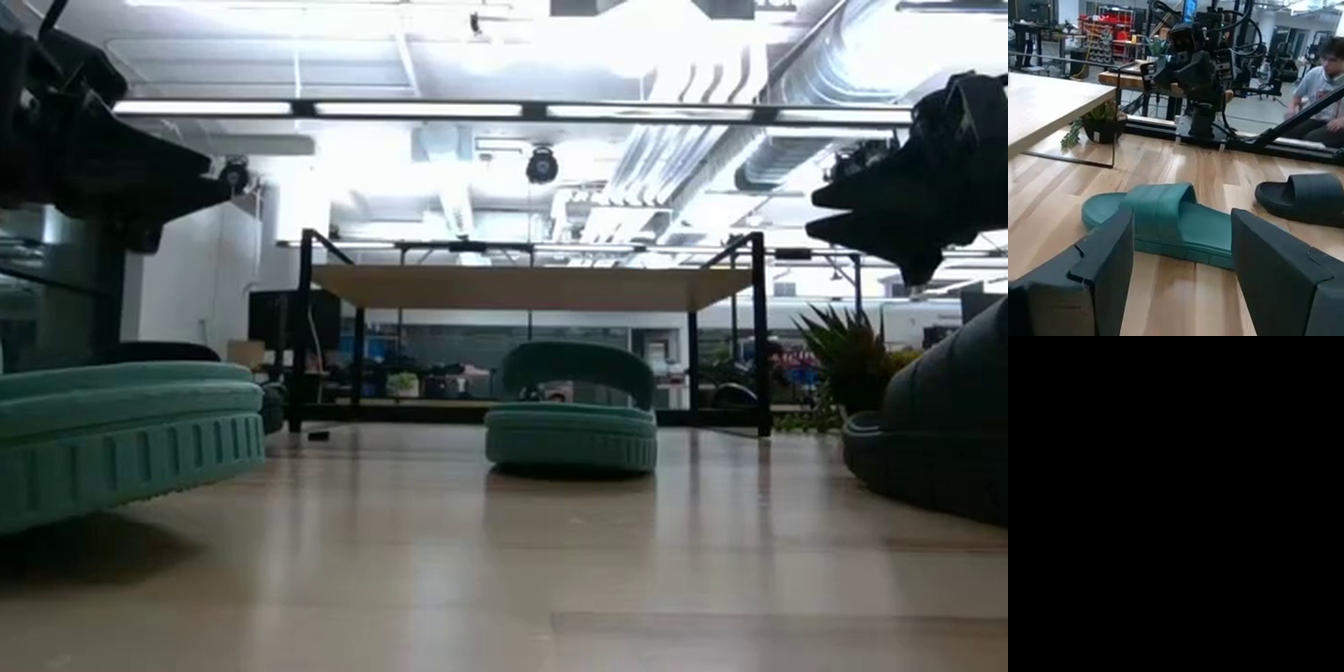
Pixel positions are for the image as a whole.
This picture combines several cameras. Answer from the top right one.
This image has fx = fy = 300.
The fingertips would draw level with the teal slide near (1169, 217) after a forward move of 217 millimeters.
